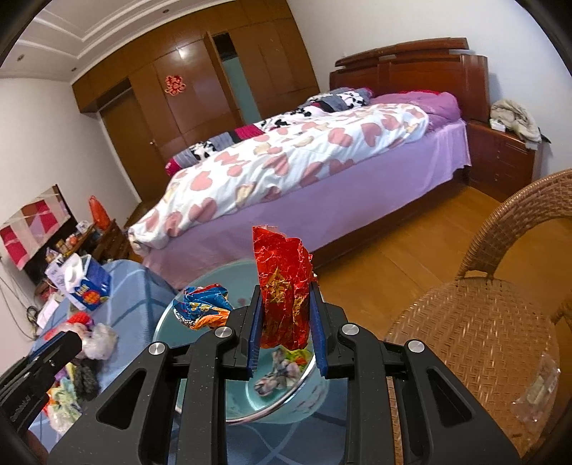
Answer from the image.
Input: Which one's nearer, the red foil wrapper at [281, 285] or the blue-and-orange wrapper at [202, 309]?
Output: The red foil wrapper, it seems.
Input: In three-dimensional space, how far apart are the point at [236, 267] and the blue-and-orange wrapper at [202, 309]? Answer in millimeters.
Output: The distance is about 160 mm.
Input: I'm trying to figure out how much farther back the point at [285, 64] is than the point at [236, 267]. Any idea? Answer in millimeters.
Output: The point at [285, 64] is 2398 mm farther back.
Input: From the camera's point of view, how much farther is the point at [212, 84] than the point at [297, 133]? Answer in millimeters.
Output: It's 1457 mm farther away.
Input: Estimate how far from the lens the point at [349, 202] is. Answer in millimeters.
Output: Close to 896 mm.
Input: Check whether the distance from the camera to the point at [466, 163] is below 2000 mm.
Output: yes
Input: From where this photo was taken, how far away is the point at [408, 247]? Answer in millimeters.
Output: It's about 968 mm away.
